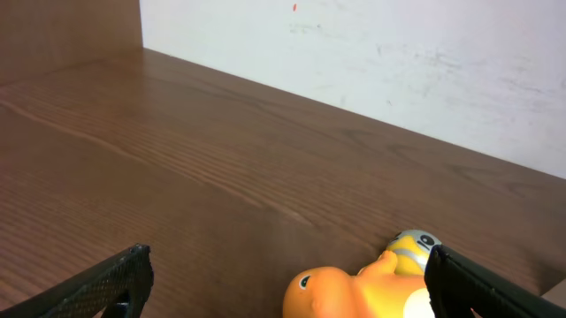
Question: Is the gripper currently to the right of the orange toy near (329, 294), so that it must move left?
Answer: no

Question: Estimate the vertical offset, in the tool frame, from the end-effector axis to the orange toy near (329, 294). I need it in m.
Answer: down by 0.097 m

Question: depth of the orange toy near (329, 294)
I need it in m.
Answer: 0.196 m

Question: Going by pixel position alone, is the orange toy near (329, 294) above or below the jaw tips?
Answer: below

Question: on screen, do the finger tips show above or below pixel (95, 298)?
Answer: above

